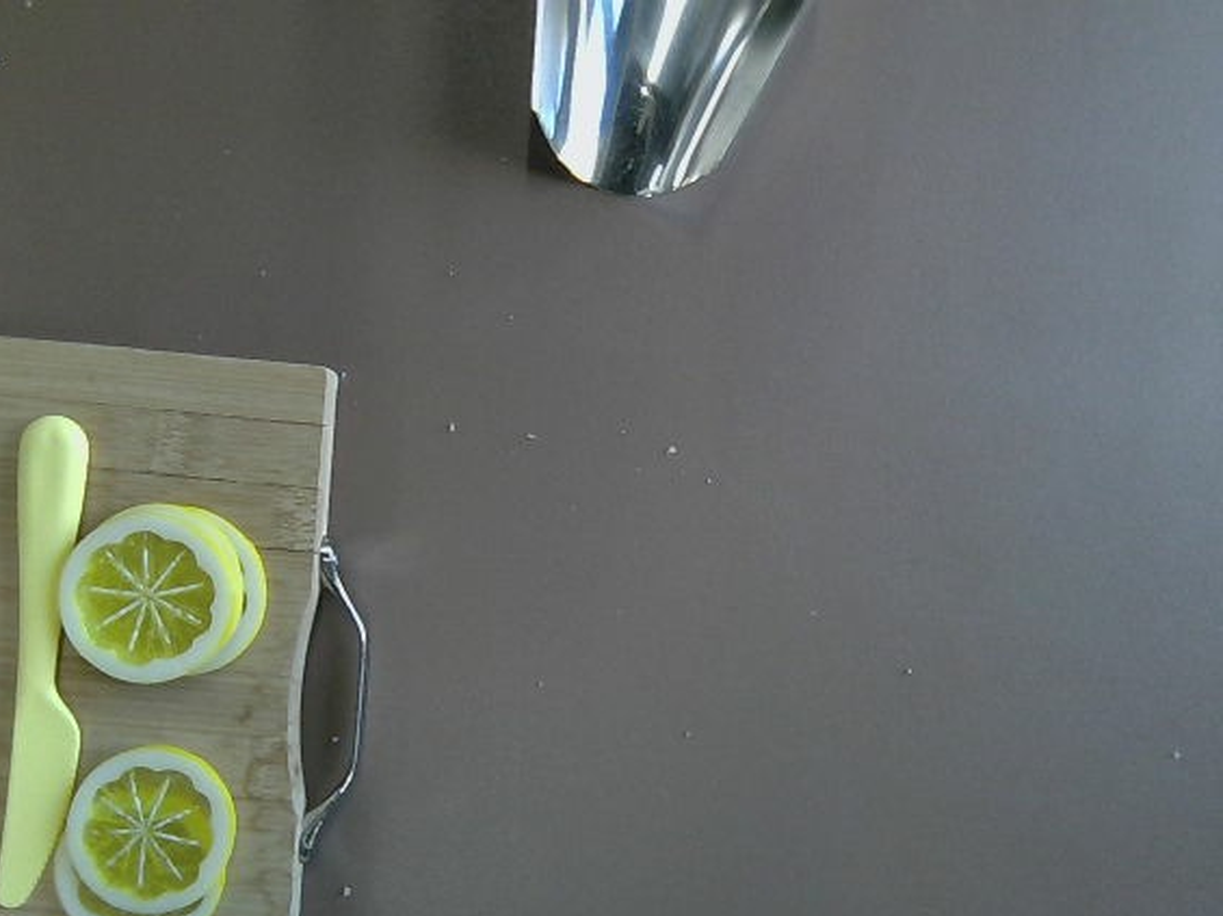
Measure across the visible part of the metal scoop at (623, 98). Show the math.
Real span ≈ 7.7 cm
Edges: (531, 98), (756, 98)
Apparent span = 756 − 531 = 225 px
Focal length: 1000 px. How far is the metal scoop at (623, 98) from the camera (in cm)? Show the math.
Distance from the camera = focal length × real span ÷ apparent span = 1000 × 7.7 ÷ 225 = 34.2 cm
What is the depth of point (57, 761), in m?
0.345
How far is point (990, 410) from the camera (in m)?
0.370
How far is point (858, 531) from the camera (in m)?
0.371
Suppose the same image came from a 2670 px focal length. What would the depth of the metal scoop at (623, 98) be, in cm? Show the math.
Distance from the camera = focal length × real span ÷ apparent span = 2670 × 7.7 ÷ 225 = 91.4 cm
